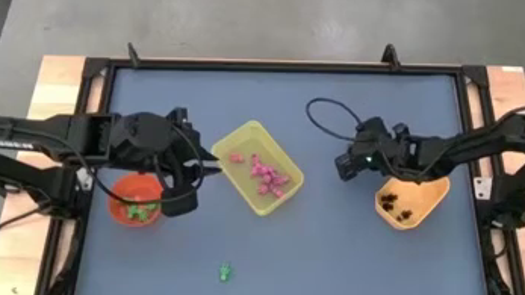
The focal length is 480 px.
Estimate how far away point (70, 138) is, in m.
0.705
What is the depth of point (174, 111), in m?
0.838
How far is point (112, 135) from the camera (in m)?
0.710
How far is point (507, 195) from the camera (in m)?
0.892
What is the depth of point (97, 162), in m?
0.715
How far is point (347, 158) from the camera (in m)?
1.015
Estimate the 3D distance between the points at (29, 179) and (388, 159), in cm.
66.2
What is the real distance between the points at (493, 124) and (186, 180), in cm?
50.3
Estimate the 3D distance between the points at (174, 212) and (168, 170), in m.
0.071
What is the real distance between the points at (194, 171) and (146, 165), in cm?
8.3
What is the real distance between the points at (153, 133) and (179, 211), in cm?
15.4
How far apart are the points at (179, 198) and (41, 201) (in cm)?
31.8
